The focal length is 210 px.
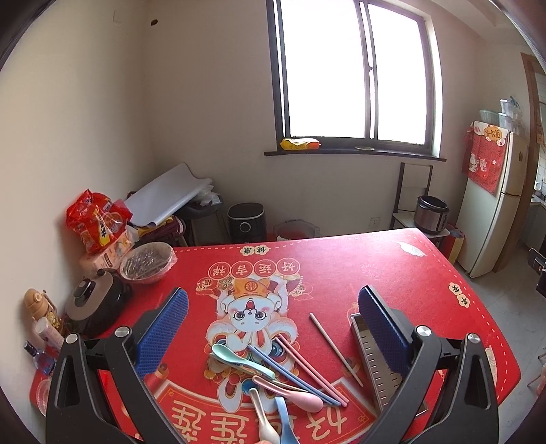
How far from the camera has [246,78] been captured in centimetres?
104.9

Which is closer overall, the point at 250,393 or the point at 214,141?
the point at 250,393

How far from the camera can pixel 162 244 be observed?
665mm

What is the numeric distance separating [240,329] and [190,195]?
0.85 meters

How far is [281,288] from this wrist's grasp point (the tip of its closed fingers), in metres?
0.46

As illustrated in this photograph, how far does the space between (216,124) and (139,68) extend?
72.8cm

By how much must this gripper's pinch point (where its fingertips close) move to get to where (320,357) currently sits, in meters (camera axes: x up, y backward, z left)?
(-0.239, -0.245, -0.105)

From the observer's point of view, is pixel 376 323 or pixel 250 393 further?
pixel 250 393

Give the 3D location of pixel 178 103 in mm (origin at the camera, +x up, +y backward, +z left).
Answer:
(795, -1085, 596)

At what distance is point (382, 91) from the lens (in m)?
1.18

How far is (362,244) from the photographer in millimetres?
708

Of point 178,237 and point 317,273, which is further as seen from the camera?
point 178,237

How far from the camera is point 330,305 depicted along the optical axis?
0.50 m

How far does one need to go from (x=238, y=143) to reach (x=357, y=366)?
128.1cm

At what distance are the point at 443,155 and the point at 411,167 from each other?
1.405ft

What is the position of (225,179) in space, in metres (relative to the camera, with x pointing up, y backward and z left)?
(0.315, -1.351, 0.304)

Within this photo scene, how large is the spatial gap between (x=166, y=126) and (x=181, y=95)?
23.0cm

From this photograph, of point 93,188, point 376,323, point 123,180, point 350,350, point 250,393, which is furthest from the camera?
point 123,180

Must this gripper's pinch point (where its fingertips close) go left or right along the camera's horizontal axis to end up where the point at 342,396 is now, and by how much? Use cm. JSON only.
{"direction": "right", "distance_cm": 13.3}

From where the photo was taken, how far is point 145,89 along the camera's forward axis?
1.00 meters

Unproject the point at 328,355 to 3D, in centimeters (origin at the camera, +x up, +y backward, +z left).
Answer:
(-27.3, -37.7, -12.1)

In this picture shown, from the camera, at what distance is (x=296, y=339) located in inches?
16.62

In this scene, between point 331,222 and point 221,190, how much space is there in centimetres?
82.8

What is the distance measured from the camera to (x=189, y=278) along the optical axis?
2.010 feet

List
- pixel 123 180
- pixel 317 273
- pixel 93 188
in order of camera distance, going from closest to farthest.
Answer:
pixel 317 273
pixel 93 188
pixel 123 180

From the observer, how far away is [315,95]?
121.3 cm

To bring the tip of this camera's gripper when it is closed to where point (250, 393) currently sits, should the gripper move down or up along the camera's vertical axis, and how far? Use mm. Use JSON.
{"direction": "down", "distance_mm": 277}
